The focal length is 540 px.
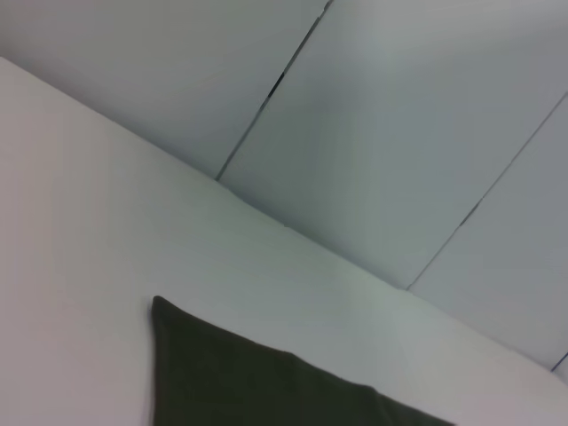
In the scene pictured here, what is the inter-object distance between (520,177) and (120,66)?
617 millimetres

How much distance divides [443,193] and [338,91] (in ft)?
0.782

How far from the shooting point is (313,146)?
0.797 meters

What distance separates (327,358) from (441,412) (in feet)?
0.499

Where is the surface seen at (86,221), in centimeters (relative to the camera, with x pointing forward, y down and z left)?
(47.9, 0.5, 16.9)

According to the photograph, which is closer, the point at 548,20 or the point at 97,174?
the point at 97,174

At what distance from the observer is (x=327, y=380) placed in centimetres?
48.9

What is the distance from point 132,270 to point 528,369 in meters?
0.769

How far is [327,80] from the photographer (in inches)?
29.82

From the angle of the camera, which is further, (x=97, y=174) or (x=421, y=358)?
(x=421, y=358)

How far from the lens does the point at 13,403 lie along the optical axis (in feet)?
0.925

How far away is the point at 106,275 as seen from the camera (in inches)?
16.82

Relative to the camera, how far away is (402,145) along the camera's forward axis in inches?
31.89

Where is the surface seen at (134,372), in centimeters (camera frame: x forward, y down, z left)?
(35.4, 10.2, 9.3)

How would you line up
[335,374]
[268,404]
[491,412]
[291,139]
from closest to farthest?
[268,404], [335,374], [491,412], [291,139]

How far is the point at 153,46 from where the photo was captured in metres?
0.714

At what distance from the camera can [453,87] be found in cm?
78.1
